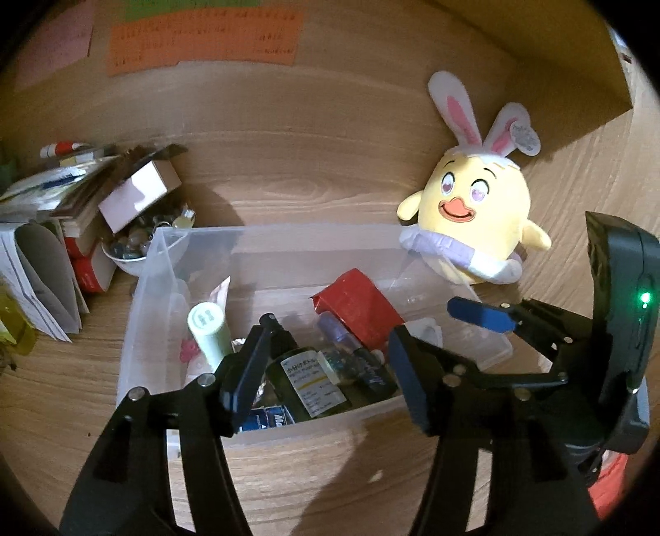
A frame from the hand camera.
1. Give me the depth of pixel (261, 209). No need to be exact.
0.31 metres
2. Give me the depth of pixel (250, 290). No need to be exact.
0.24 metres
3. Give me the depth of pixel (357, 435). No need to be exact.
0.16 metres
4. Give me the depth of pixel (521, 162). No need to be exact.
0.27 metres
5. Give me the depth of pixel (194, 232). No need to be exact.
0.18 metres
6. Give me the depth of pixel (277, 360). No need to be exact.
0.16 metres
